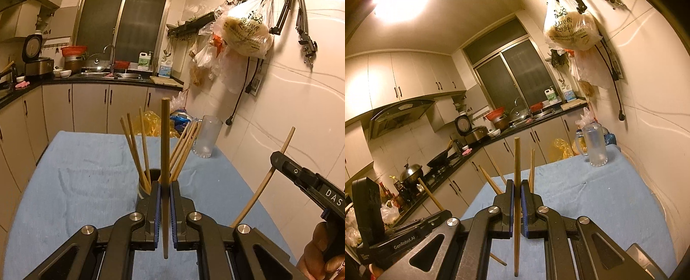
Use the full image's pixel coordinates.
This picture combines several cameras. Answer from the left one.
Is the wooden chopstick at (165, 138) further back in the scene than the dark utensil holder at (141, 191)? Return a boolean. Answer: False
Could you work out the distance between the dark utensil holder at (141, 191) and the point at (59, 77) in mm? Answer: 1556
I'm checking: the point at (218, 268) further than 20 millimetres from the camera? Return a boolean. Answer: True
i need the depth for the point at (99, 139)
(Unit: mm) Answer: 548
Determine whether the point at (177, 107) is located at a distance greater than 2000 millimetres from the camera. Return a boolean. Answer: False
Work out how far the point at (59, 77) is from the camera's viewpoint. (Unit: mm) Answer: 1162
